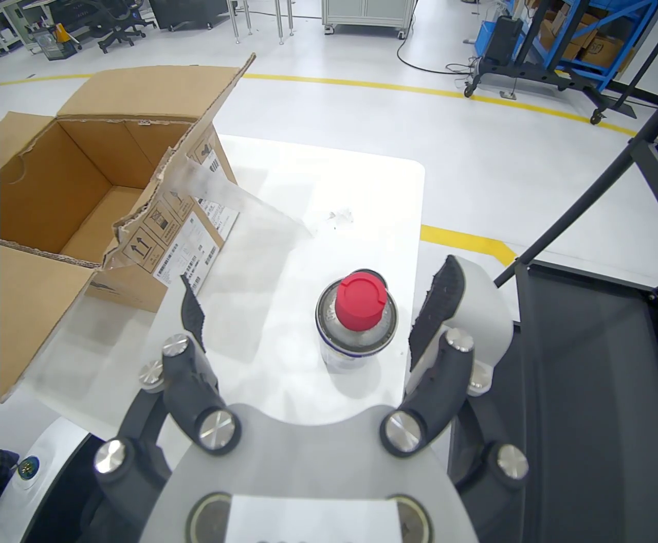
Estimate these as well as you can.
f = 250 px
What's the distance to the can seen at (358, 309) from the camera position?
about 15.8 cm
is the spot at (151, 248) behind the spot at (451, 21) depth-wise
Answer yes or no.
no
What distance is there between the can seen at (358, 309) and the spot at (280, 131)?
about 192.1 cm
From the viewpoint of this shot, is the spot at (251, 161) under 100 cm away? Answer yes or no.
yes
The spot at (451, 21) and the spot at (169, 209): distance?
about 477.9 cm
